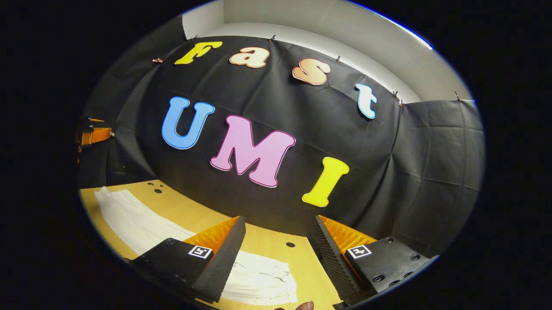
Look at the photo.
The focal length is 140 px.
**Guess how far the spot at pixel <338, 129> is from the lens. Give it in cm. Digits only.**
64.5

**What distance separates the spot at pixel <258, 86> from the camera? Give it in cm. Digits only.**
61.7

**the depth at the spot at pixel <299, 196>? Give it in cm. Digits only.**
68.2

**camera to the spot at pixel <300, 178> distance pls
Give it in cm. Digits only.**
66.8

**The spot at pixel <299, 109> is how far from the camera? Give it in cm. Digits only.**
64.3

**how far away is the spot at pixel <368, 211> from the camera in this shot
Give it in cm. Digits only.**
66.8

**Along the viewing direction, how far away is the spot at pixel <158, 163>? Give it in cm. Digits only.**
60.9

